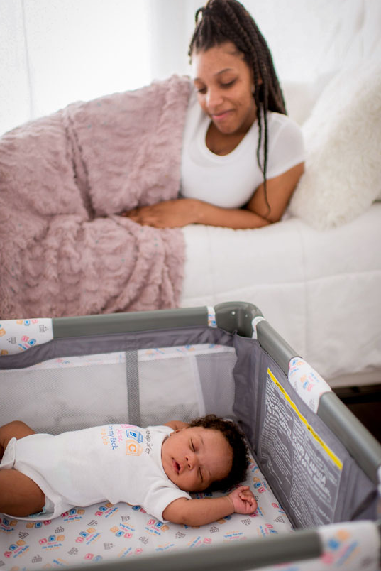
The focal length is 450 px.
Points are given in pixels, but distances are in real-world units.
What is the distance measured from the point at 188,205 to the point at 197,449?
0.65 metres

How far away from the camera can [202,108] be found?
4.13 ft

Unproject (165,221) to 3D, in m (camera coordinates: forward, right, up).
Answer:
(1.19, -0.07, 0.17)

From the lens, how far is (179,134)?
1246mm

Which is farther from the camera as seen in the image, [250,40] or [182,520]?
[250,40]

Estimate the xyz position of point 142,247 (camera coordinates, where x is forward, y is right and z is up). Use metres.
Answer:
(1.06, -0.11, 0.09)

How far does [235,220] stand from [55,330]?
572mm

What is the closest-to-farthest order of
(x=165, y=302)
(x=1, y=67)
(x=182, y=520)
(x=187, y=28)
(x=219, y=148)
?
(x=182, y=520) < (x=165, y=302) < (x=219, y=148) < (x=1, y=67) < (x=187, y=28)

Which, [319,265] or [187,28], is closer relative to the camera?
[319,265]

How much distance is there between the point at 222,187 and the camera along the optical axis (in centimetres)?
123

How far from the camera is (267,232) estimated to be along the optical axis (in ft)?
3.84

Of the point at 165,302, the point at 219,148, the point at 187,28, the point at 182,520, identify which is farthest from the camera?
the point at 187,28

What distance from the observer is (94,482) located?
2.47ft

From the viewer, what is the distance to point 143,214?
1218 millimetres

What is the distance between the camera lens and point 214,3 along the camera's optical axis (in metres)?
1.16

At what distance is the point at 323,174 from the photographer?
3.90 ft

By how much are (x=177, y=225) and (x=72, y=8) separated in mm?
1000

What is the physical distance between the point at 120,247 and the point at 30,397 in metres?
0.39

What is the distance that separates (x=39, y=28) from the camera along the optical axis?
5.13 ft

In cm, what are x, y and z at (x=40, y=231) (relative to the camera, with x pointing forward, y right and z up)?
(105, -35, 13)

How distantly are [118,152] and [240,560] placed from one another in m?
1.07

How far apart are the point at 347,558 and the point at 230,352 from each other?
0.56m
